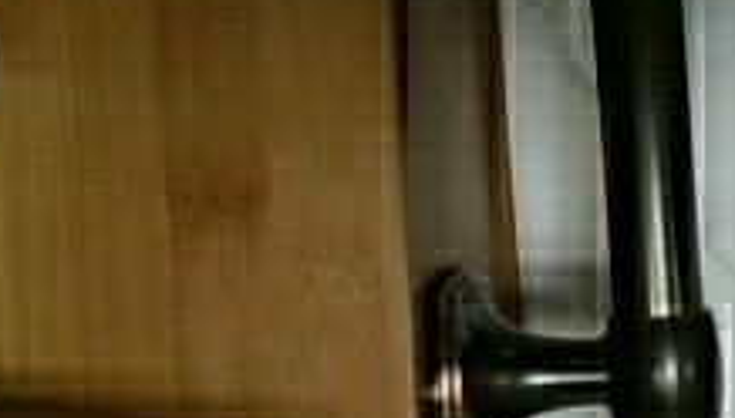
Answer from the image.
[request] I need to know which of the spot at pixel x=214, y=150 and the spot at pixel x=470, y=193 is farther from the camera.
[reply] The spot at pixel x=470, y=193.
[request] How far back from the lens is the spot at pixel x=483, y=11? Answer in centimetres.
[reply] Around 30.0cm.
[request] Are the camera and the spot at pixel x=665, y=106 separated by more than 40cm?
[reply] No.
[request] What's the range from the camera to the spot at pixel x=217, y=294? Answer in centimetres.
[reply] Around 21.7cm.
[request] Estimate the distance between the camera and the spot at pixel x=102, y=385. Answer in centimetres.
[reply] Around 22.6cm.
